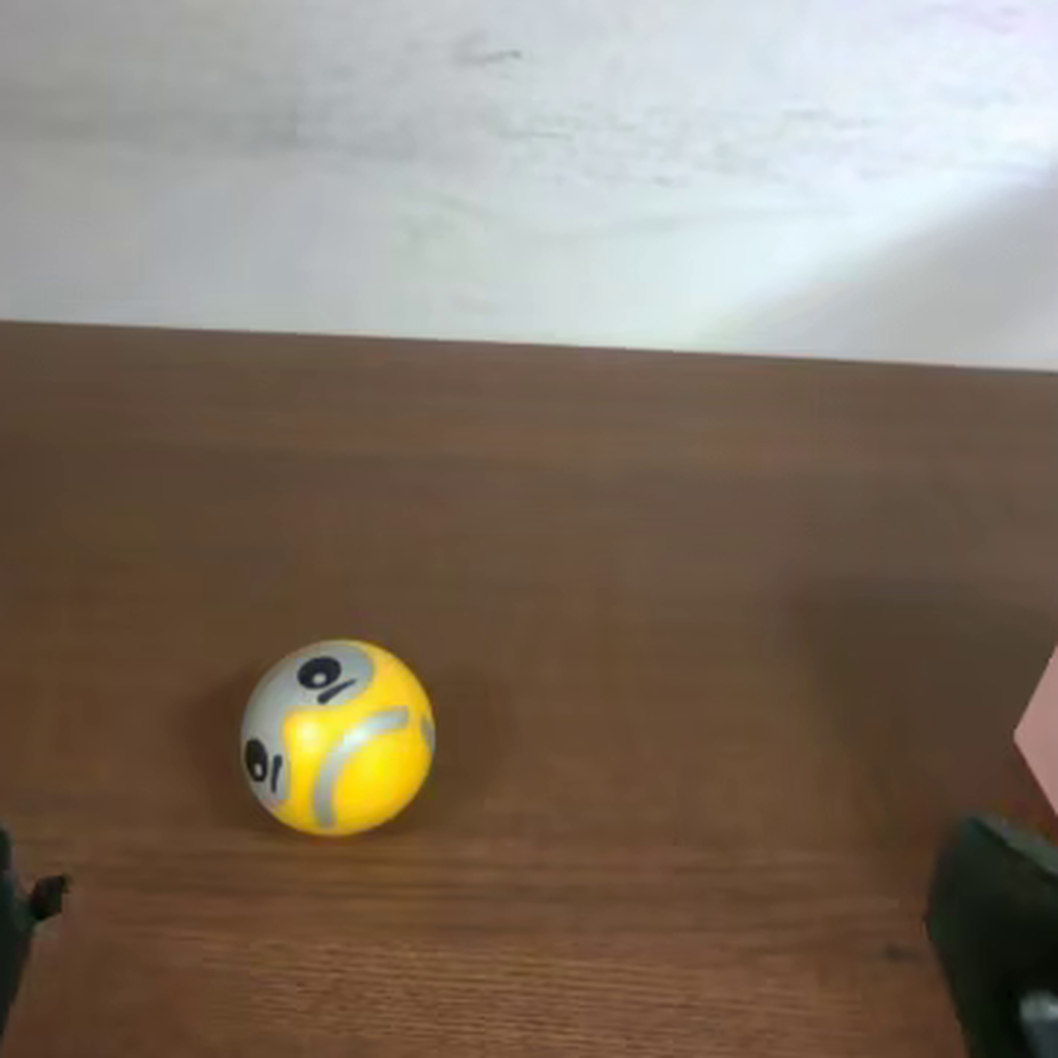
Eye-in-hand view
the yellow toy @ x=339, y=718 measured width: 5.6 centimetres
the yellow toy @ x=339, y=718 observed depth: 26.8 centimetres
